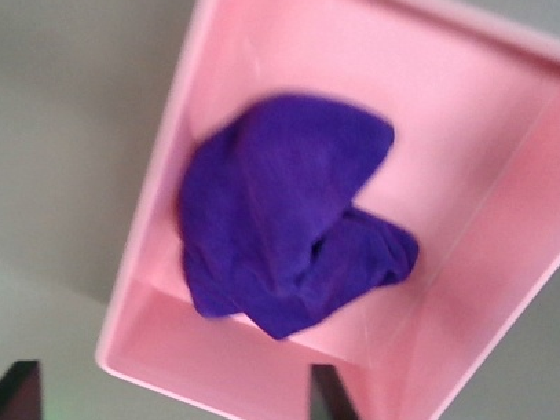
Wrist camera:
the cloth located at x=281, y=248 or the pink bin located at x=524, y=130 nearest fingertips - the cloth
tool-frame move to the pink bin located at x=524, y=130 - 23.2 cm right, 7.6 cm up, 21.8 cm forward
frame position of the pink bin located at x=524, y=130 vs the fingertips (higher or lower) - higher
